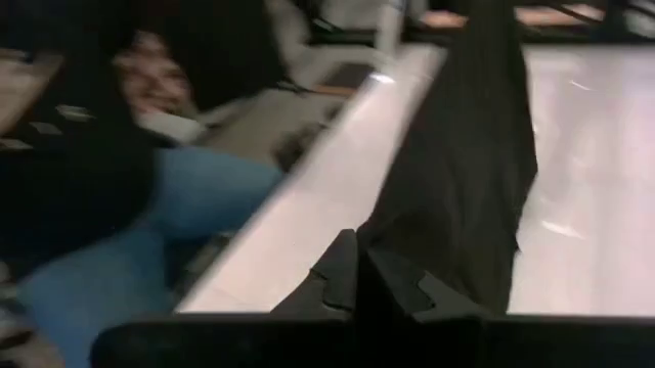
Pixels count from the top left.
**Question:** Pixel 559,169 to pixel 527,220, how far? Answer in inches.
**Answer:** 4 in

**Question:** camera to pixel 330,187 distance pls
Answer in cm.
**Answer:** 46 cm

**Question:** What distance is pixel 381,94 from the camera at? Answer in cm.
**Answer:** 61 cm

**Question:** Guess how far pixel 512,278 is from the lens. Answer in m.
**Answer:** 0.31 m

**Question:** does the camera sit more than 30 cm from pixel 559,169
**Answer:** yep

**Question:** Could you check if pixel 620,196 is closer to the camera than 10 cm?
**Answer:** nope

